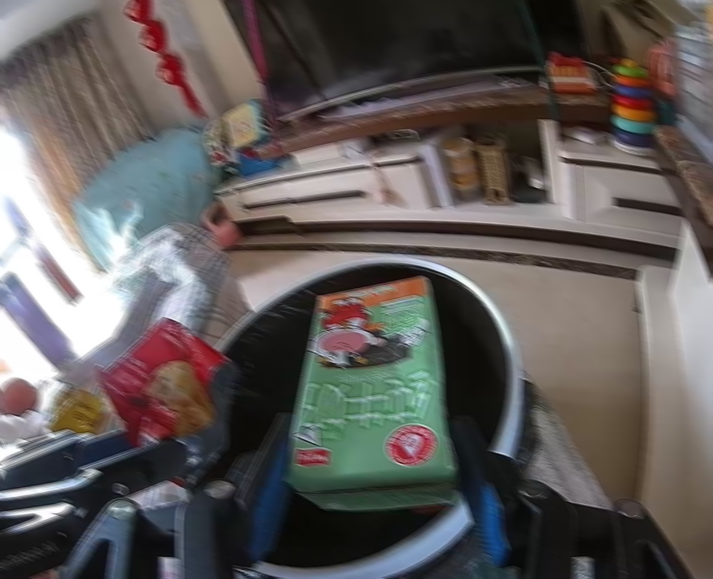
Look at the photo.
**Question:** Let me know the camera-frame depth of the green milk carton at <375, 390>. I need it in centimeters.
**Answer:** Roughly 10.0 cm.

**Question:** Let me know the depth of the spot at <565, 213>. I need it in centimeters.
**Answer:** Roughly 83.0 cm.

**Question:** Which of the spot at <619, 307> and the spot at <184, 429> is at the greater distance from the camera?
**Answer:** The spot at <619, 307>.

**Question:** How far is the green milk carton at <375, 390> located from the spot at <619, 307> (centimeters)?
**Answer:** Roughly 85.0 cm.

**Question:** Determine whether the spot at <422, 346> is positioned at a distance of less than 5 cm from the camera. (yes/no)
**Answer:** No.

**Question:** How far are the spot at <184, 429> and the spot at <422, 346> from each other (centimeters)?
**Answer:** Roughly 10.6 cm.

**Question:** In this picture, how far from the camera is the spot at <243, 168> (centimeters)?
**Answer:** Roughly 156.0 cm.

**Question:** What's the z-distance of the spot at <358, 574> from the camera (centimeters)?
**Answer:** Roughly 9.5 cm.

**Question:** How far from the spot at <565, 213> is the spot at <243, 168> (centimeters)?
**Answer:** Roughly 138.7 cm.

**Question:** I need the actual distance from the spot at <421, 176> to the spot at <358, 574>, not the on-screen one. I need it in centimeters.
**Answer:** Roughly 105.2 cm.

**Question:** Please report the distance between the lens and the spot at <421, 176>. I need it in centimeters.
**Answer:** Roughly 102.4 cm.

